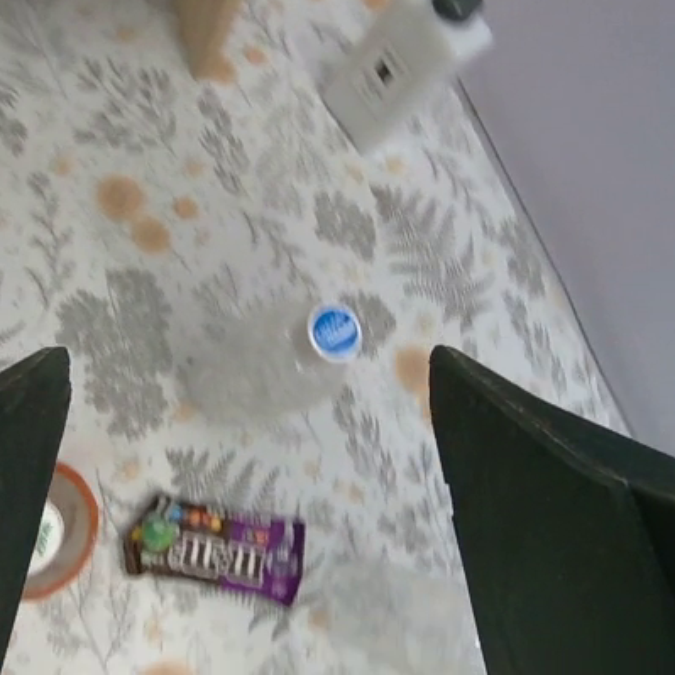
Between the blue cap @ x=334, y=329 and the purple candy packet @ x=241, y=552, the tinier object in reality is the blue cap.
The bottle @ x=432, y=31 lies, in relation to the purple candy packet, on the right side of it in the image.
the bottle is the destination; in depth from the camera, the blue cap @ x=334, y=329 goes farther
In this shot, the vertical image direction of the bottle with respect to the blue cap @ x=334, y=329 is up.
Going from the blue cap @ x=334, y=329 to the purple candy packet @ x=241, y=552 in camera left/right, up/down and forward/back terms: 1.9 inches to the left, 6.7 inches down and 5.7 inches forward.
